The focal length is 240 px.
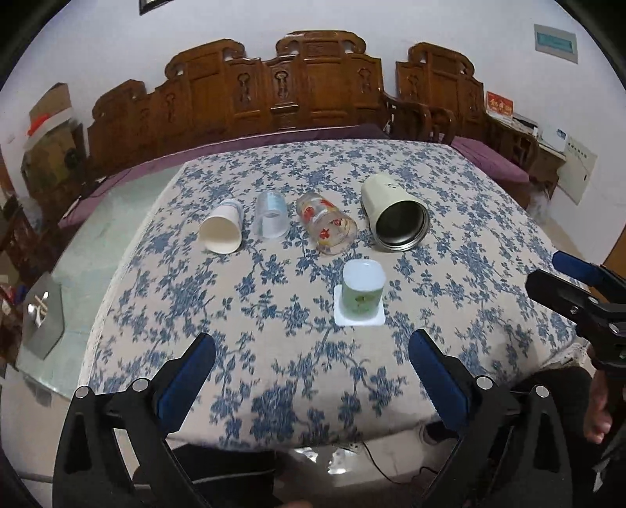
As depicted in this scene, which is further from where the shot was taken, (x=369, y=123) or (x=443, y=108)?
(x=369, y=123)

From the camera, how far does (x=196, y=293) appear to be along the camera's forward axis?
32.4cm

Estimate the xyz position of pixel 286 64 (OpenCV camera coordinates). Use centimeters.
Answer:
(-15.3, -115.9, 101.7)

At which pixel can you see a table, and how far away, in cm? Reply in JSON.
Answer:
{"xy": [274, 352], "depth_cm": 26.2}

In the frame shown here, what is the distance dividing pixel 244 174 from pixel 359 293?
488 millimetres

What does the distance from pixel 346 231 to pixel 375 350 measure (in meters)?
0.19

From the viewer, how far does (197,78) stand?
99.2cm

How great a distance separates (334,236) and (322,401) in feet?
0.80

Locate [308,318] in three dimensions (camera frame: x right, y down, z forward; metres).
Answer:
(-0.005, 0.065, 0.292)

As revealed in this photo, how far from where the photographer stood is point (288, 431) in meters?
0.20

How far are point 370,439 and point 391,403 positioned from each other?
4.5cm

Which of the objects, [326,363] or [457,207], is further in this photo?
[457,207]

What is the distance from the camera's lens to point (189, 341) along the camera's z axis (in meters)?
0.27

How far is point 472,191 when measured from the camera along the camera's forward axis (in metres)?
0.51

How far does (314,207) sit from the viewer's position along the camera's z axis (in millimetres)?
358

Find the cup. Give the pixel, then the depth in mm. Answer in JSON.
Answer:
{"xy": [362, 291], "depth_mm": 245}

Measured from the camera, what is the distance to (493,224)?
40.8 cm

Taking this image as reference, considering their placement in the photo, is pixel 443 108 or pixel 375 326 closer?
pixel 375 326

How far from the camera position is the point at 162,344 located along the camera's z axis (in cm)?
26.7
